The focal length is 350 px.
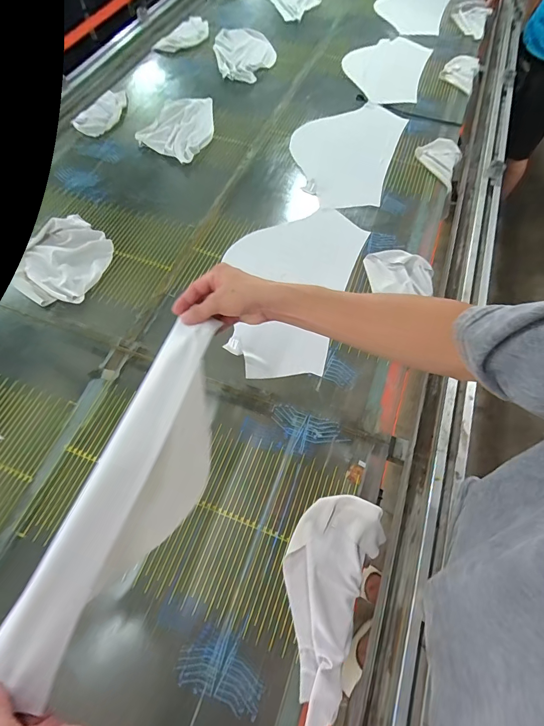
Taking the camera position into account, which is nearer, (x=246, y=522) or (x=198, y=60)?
(x=246, y=522)

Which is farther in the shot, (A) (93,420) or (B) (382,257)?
(B) (382,257)

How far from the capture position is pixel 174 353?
0.46 metres

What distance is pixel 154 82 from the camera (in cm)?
115.8

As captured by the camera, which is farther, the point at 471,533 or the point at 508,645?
the point at 471,533

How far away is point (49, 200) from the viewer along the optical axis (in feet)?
3.07

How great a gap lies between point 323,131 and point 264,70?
0.30 metres

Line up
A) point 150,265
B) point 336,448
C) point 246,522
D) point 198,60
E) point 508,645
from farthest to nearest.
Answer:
point 198,60 → point 150,265 → point 336,448 → point 246,522 → point 508,645

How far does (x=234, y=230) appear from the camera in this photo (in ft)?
2.88

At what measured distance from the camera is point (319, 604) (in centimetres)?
51.8

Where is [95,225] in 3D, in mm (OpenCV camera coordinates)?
(-431, -337, 864)

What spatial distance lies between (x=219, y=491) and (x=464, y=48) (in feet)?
5.71

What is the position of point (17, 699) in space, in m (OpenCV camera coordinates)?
(-0.226, 0.298, 0.313)

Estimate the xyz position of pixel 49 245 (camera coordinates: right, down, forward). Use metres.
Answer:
(-0.517, -0.273, 0.824)

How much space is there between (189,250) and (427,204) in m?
0.64

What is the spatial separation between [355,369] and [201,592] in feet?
1.51

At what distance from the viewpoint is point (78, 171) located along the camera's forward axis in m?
0.96

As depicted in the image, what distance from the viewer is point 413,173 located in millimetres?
978

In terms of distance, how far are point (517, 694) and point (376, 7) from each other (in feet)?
6.93

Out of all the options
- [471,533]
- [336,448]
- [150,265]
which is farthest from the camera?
[150,265]

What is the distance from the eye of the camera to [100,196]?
0.92 meters

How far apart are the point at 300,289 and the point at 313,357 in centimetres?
29.3

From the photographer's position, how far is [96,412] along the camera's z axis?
26.31 inches
